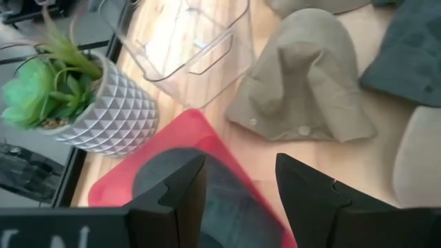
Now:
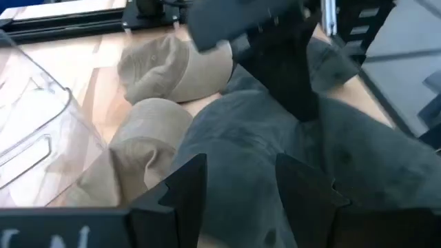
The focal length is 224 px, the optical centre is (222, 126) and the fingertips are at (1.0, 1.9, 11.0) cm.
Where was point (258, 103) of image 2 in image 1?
out of view
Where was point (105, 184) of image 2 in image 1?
[273, 77]
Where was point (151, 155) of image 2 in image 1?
[318, 55]
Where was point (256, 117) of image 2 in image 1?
out of view
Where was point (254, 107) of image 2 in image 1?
out of view
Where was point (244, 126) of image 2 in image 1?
out of view
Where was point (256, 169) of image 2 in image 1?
out of view
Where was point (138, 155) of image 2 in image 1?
[305, 54]
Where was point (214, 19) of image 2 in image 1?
out of view
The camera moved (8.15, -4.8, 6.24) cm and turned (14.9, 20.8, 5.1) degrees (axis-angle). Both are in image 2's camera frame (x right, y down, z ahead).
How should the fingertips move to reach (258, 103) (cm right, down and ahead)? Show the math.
Same point in image 1: out of view, so can't triangulate
Estimated depth ≈ 17.3 cm
Right of the camera = (x - centre x) · depth / focal length = (258 - 222) · 17.3 / 224 = 2.8 cm
Down from the camera = (y - centre y) · depth / focal length = (103 - 126) · 17.3 / 224 = -1.8 cm
Offset = (right, down, depth) - fingertips = (2.8, -1.8, 17.3) - (1.0, 1.9, 11.0) = (1.8, -3.7, 6.3) cm
Between the fingers? no
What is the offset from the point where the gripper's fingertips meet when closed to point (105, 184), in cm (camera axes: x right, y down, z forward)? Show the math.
Same point in image 1: (273, 77)
Lens distortion: small
Without the rotation = (273, 77) rotated by (-14.9, -20.8, -5.1) degrees = (188, 136)
Disparity in x = 188 - 105 = 83 px
Pixels from centre = 188 - 222 = -34 px
Depth = (focal length · move right - pixels from centre · move ahead) / disparity = (224 · 8.15 - (-34) · 6.24) / 83 = (1825.6 - (-212.16)) / 83 = 2037.76 / 83 = 24.6 cm
Right of the camera = (x - centre x) · depth / focal length = (105 - 222) · 24.6 / 224 = -12.8 cm
Down from the camera = (y - centre y) · depth / focal length = (184 - 126) · 24.6 / 224 = 6.4 cm
Offset = (right, down, depth) - fingertips = (-12.8, 6.4, 24.6) - (1.0, 1.9, 11.0) = (-13.8, 4.5, 13.6) cm
Between the fingers? no
